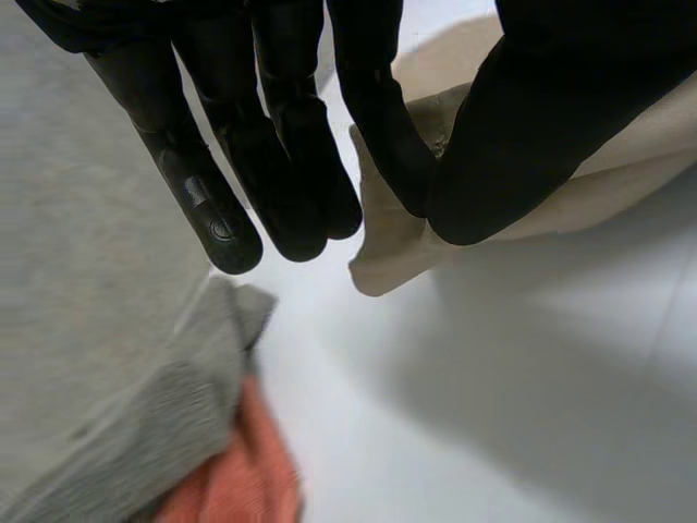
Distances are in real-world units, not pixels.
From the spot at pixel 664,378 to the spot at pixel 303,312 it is 23.7 centimeters.
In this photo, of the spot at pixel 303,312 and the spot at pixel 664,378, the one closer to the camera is the spot at pixel 664,378.
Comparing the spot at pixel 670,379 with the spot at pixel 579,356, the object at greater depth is the spot at pixel 579,356.
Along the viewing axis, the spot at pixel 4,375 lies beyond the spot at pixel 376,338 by 24.0 centimeters.
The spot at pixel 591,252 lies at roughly 18.1 centimeters from the camera.
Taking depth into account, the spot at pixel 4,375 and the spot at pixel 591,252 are 60.7 centimeters apart.
